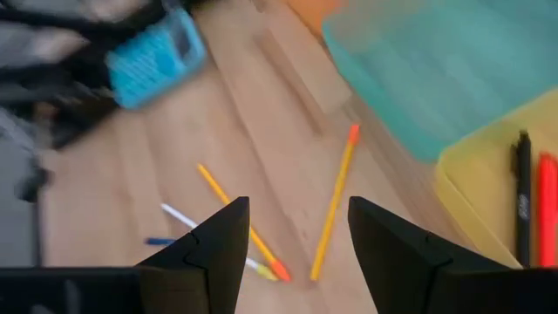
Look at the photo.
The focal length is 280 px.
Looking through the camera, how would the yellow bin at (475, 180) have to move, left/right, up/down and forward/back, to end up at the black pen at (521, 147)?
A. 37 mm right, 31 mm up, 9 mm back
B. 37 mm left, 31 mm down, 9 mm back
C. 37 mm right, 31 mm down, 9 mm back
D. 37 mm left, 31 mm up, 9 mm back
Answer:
A
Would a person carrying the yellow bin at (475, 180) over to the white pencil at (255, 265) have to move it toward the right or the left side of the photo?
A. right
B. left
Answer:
B
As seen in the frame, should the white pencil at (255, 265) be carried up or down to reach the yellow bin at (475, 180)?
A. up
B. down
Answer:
A
